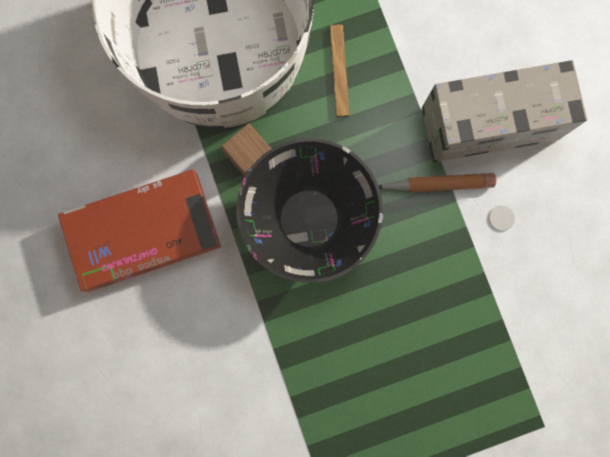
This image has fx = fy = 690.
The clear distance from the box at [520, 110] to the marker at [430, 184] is 0.015 m.
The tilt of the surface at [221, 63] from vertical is 90°.
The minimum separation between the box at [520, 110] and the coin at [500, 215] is 0.054 m.
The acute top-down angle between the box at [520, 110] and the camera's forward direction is 79°.
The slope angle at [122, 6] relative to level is 84°.
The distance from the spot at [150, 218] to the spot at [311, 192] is 0.156 m.
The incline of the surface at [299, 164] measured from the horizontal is 59°.
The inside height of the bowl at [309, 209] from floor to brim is 0.057 m.
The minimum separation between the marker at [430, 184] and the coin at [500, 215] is 0.019 m.
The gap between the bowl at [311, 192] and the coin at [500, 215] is 0.126 m.
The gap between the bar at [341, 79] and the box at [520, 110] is 0.073 m.
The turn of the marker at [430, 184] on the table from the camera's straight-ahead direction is 85°.
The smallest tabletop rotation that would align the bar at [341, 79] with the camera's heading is 5°.
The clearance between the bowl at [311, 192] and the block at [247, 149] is 0.018 m.
